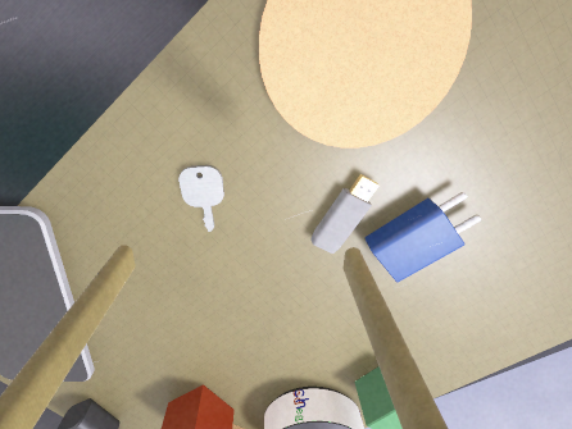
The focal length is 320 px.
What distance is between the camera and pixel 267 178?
18.9 cm

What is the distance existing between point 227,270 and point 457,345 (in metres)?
0.19

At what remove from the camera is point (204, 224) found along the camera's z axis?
202 mm

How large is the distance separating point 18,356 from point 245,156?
245 mm

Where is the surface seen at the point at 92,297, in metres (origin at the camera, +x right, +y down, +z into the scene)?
(-0.056, 0.024, 0.088)

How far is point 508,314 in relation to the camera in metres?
0.25

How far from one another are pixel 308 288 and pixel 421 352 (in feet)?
0.37

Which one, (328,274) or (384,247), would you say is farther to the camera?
(328,274)

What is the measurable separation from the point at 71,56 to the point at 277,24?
10.9 centimetres

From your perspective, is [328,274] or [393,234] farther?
[328,274]

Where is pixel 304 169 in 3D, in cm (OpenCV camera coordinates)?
(1.0, -2.7, 18.8)

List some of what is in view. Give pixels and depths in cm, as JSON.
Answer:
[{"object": "block", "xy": [378, 406], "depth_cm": 25.1}, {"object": "coaster", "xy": [364, 31], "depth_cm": 15.2}, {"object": "phone", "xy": [7, 279], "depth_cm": 20.4}, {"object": "charger", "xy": [418, 237], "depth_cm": 19.4}, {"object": "plug", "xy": [344, 215], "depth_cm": 19.3}, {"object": "key", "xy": [203, 190], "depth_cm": 18.7}]

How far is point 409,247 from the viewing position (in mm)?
197

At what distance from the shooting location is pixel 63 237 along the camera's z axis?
20.0cm

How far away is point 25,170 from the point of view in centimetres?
17.7

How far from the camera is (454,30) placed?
0.15m

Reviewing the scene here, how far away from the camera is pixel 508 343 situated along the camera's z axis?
266mm
